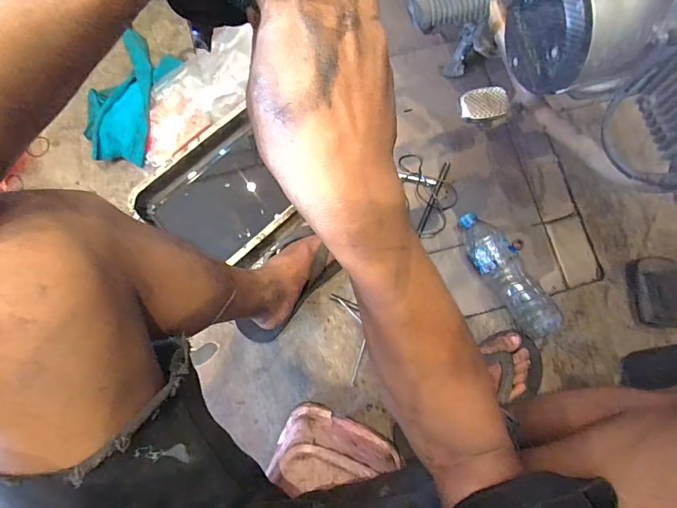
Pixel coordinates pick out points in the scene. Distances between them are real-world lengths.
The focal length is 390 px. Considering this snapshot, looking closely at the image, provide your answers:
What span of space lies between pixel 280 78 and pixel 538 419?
353 millimetres

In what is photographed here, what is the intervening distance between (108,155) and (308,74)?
2.309 feet

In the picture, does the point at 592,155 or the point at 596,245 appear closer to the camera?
the point at 592,155

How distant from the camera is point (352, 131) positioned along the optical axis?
7.11 inches

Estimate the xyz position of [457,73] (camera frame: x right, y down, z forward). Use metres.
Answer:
(0.239, -0.361, 0.779)

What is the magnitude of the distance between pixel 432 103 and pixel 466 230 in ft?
0.91

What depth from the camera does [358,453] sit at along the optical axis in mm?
548

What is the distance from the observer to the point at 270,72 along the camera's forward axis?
0.17 meters

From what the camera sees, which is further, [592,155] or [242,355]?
[242,355]

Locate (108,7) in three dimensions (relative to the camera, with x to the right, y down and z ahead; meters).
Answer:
(-0.100, -0.107, 0.168)

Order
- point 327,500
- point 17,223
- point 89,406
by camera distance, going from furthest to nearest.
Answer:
point 327,500 → point 89,406 → point 17,223

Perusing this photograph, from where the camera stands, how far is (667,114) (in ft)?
1.38

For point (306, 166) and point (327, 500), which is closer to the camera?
point (306, 166)

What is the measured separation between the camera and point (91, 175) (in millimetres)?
743

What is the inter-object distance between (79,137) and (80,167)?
60 mm

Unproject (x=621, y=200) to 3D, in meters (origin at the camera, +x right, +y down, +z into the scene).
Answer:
(0.543, -0.103, 0.750)

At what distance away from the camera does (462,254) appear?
71.9 centimetres

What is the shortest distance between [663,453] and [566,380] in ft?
1.66

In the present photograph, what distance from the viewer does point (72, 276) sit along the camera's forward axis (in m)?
0.21

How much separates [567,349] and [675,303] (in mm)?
211

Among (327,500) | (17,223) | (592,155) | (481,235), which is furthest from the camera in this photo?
(481,235)

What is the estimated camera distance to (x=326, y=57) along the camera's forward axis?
17.1 cm

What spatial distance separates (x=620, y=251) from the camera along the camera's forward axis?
724 mm
